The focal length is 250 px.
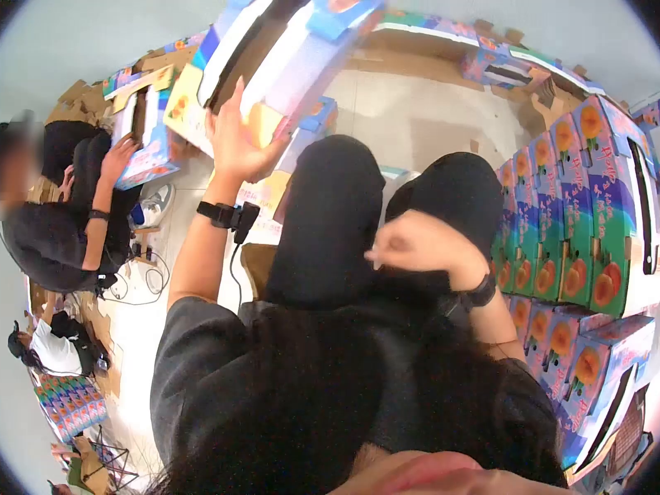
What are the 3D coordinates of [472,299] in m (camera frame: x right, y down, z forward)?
(0.188, 0.069, 0.290)

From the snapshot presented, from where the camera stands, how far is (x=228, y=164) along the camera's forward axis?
349mm

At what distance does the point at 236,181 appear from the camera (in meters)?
0.364

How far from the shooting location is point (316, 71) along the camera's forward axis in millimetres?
308

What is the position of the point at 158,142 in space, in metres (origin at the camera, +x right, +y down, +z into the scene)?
(-0.503, -0.307, 0.569)

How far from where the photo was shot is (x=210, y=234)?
0.347 meters

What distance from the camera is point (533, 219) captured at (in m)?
0.483

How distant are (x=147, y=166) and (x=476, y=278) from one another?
832 millimetres

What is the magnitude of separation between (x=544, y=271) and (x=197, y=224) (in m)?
0.709

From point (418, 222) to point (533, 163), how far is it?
487 mm

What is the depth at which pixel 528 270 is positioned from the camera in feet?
1.642

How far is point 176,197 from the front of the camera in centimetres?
101.1

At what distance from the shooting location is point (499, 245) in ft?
2.168

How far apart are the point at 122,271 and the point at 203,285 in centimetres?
111.8

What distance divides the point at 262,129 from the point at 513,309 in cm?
70.7

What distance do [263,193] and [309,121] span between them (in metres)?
0.240

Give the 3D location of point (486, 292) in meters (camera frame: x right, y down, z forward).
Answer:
(0.205, 0.060, 0.281)

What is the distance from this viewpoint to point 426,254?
0.291m
